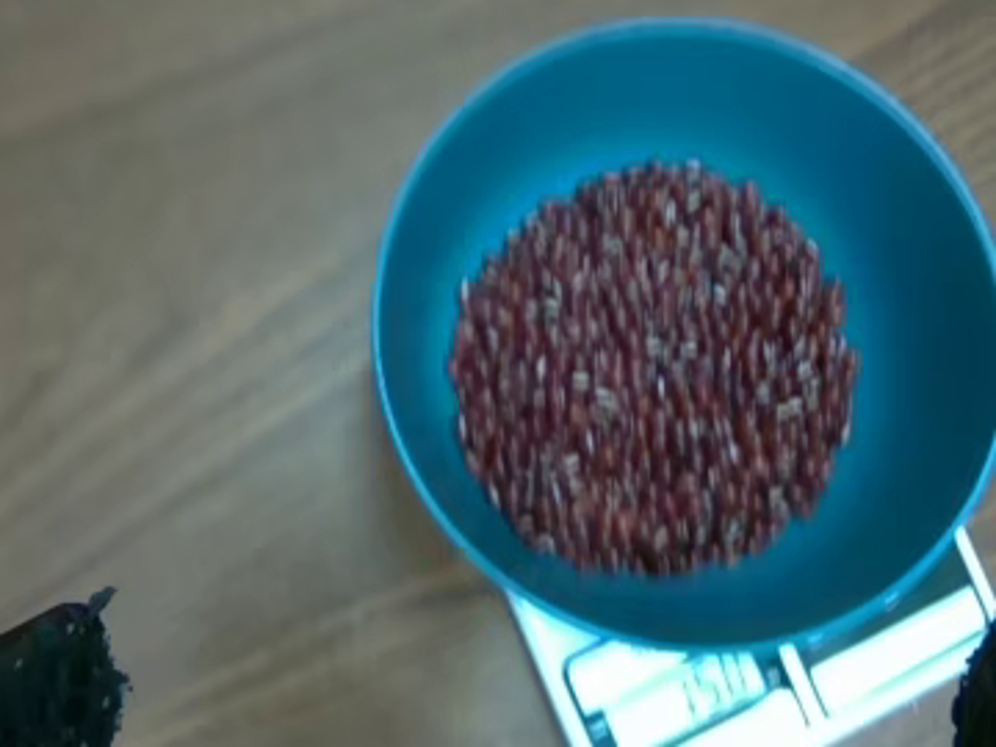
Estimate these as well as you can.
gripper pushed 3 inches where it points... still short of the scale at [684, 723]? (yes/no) yes
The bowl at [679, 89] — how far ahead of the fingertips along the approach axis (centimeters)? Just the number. 20.7
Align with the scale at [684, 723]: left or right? right
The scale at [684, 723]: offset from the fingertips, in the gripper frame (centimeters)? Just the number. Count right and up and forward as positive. (4.2, -16.6, 13.5)
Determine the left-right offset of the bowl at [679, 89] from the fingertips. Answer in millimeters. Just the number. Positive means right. 37
